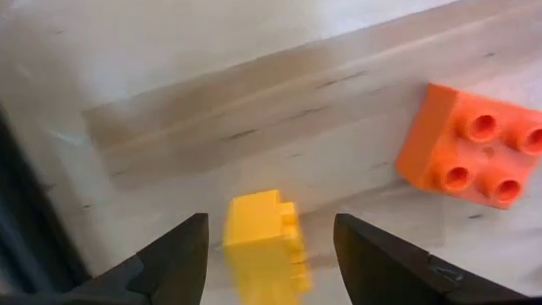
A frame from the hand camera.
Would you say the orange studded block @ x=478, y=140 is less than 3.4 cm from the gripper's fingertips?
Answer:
No.
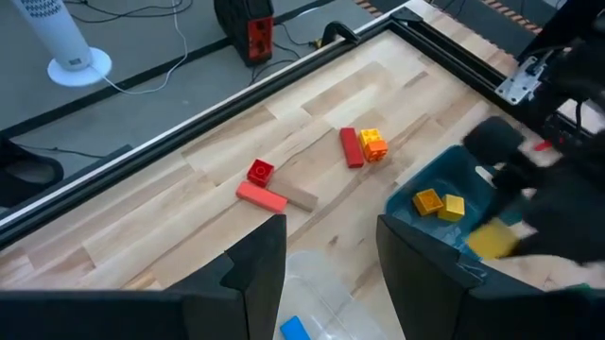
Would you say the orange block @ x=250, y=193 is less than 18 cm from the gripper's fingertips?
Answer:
No.
